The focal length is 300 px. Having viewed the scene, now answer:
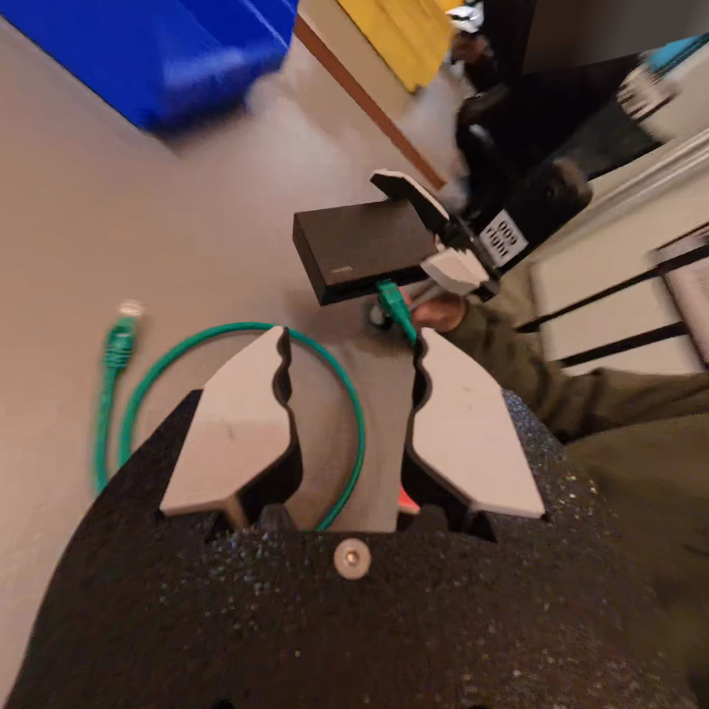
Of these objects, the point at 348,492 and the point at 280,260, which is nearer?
the point at 348,492

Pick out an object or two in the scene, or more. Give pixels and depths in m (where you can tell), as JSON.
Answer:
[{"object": "grey table", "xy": [134, 230], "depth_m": 0.204}, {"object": "green ethernet cord", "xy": [350, 388]}, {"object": "black switch", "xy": [364, 245], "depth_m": 0.182}]

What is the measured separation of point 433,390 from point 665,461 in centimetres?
33.6

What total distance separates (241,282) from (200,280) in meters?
0.031

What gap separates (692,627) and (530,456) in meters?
0.295

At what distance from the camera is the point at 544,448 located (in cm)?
7.2

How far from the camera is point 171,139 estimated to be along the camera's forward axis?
25.0cm

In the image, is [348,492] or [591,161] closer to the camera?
[348,492]

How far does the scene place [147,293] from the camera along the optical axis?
0.194 meters

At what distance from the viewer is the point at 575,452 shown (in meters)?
0.326

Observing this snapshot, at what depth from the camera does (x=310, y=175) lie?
1.149 ft

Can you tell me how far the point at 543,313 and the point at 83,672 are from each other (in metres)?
3.660

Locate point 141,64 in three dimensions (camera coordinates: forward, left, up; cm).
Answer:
(19.2, 13.8, 18.8)

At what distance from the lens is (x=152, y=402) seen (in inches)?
6.85

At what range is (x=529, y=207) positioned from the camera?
0.249 meters

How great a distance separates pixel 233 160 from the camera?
28.4 centimetres

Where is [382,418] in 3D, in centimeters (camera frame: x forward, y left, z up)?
(28.3, -2.7, -6.1)

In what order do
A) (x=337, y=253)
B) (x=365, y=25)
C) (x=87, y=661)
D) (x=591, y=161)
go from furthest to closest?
1. (x=591, y=161)
2. (x=365, y=25)
3. (x=337, y=253)
4. (x=87, y=661)
